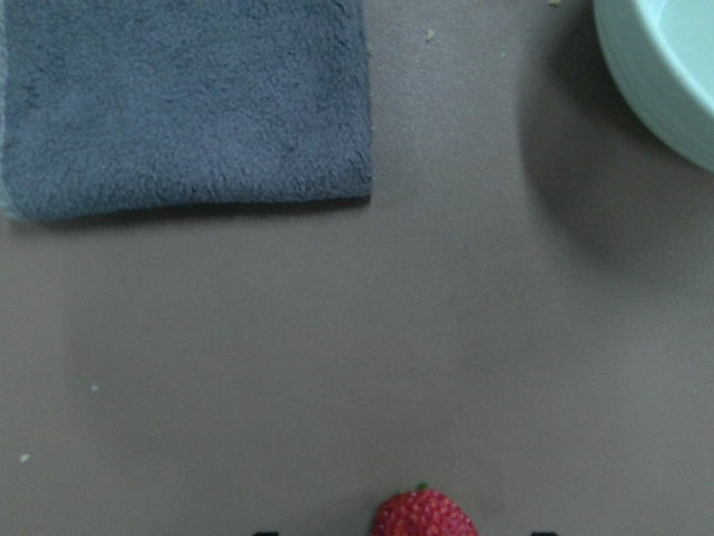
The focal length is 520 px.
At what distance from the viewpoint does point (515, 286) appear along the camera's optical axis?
0.574 ft

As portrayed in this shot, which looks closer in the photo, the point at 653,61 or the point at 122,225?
the point at 653,61

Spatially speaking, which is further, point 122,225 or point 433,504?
point 122,225

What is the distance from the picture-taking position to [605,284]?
0.175m

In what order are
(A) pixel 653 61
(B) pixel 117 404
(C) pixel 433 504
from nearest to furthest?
1. (A) pixel 653 61
2. (C) pixel 433 504
3. (B) pixel 117 404

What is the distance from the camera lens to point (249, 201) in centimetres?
17.1

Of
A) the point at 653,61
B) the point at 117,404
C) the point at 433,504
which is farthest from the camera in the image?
the point at 117,404

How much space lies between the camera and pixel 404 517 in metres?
0.148

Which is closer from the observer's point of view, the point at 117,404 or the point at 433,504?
the point at 433,504

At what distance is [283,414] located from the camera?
6.74 inches

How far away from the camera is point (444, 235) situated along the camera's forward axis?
17.6 cm

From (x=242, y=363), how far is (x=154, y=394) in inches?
1.22

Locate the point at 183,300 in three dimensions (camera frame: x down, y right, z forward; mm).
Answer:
(12, -59, 174)

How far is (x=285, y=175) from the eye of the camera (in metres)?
0.165

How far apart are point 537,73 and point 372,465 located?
0.146 meters

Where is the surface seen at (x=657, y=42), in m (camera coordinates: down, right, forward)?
(-0.052, 0.070, 0.121)

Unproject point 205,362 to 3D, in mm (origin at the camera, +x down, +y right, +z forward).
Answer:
(32, -51, 173)

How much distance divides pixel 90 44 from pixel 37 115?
0.030 m

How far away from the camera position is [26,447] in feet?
0.558

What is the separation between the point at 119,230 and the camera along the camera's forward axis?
176 mm

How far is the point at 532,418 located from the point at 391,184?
0.092 metres

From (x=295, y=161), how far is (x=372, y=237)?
3.6 cm

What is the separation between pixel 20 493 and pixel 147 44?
6.07 inches
